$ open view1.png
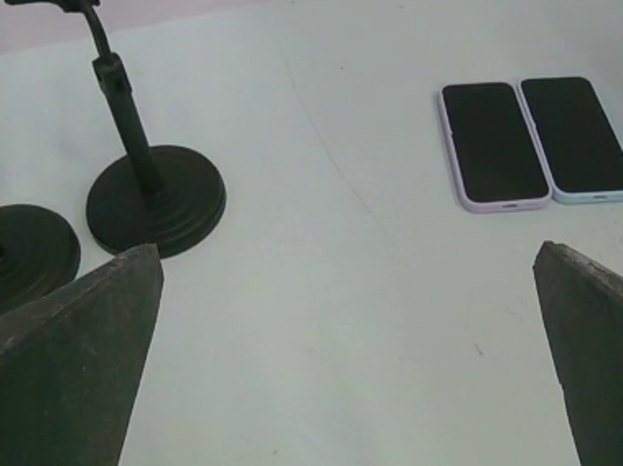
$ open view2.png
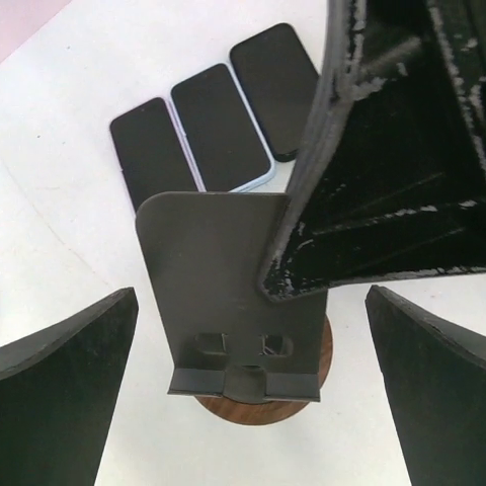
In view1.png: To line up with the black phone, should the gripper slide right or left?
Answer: right
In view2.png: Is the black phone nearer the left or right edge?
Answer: left
